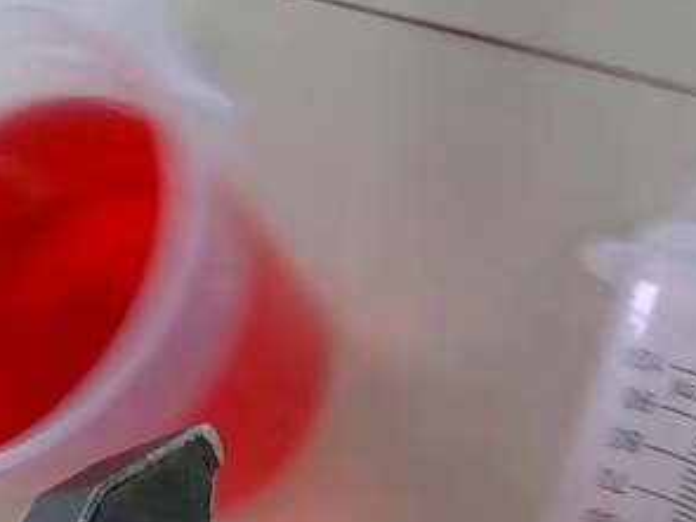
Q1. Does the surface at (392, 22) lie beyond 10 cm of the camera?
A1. Yes.

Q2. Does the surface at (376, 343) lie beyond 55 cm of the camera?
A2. No.

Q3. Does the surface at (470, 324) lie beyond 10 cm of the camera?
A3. Yes.

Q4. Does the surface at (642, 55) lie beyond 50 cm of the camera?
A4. No.

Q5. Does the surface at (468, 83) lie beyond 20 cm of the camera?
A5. Yes.

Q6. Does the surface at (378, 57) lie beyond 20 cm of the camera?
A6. Yes.

